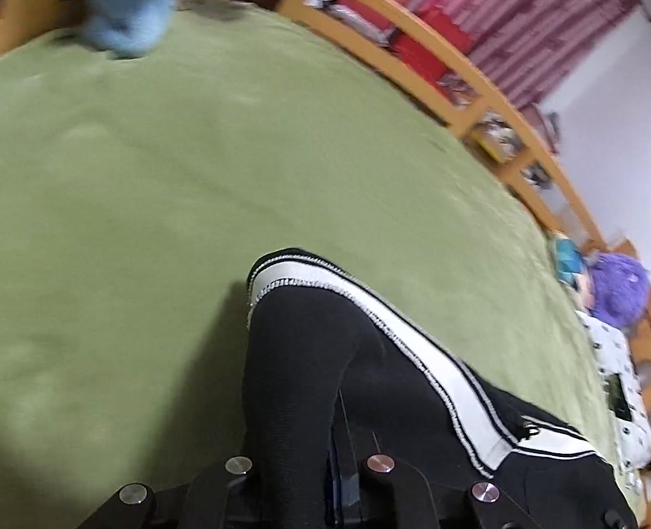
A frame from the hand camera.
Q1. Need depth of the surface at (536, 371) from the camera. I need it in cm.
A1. 48.9

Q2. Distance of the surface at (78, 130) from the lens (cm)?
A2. 23.0

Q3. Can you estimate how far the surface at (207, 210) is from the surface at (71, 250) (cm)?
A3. 11.7

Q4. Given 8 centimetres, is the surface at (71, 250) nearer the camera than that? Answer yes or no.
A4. no

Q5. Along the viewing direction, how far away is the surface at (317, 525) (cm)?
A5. 6.1

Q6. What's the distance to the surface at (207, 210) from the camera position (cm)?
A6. 26.6

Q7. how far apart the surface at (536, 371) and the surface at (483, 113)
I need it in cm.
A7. 86.2

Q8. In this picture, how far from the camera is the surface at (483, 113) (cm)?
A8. 98.4

